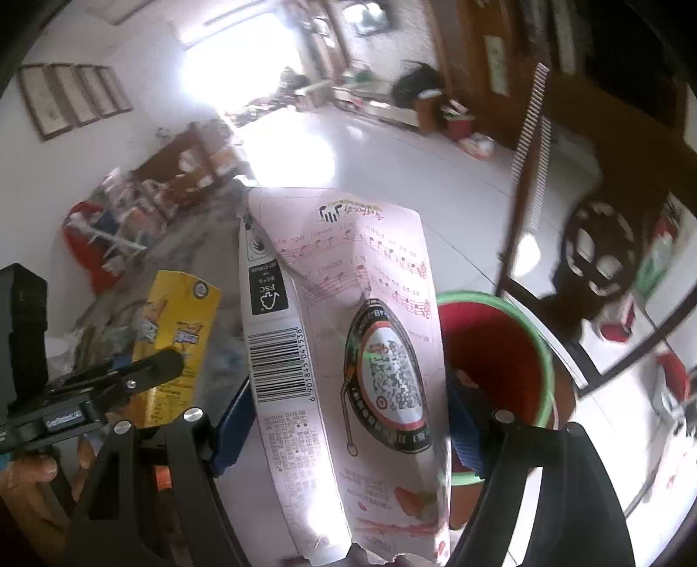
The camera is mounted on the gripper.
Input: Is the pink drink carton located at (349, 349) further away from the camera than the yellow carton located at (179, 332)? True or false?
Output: false
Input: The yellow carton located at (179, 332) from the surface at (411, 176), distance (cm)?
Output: 186.5 cm
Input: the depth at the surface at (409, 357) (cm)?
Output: 8.0 cm
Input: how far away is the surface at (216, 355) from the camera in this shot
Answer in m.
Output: 0.320 m
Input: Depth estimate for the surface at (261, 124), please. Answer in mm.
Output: 4156 mm
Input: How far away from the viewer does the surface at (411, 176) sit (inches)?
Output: 67.5 in
